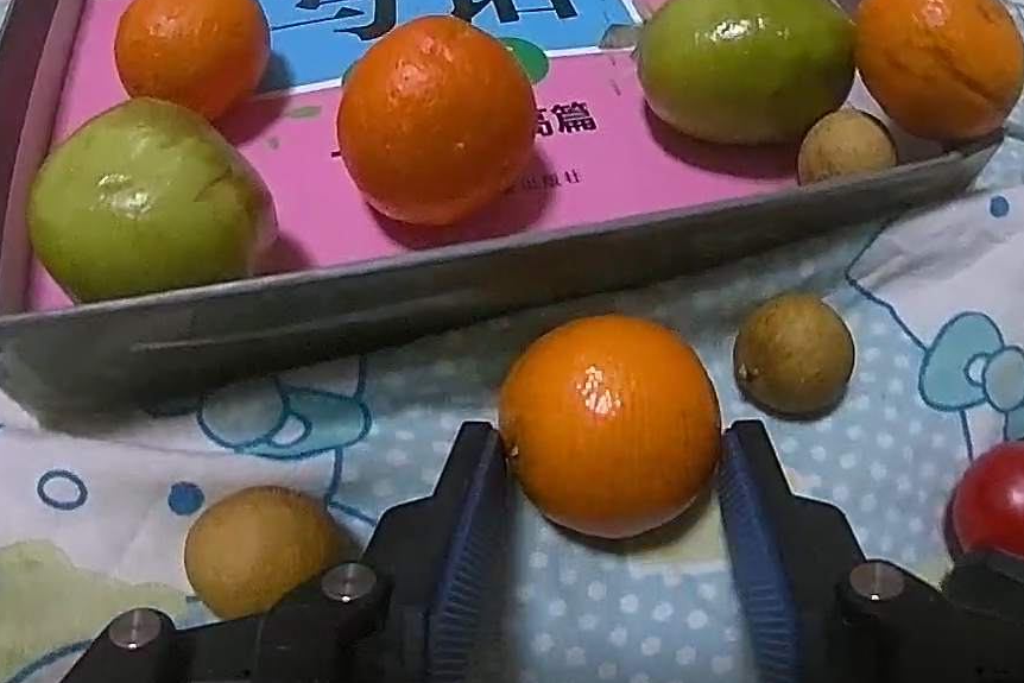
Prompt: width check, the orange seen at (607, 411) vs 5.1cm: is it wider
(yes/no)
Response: no

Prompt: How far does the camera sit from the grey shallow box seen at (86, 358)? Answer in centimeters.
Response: about 9.8cm

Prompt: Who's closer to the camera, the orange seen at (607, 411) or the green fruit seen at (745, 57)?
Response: the orange

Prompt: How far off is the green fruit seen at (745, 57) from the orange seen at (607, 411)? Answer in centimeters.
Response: about 8.4cm

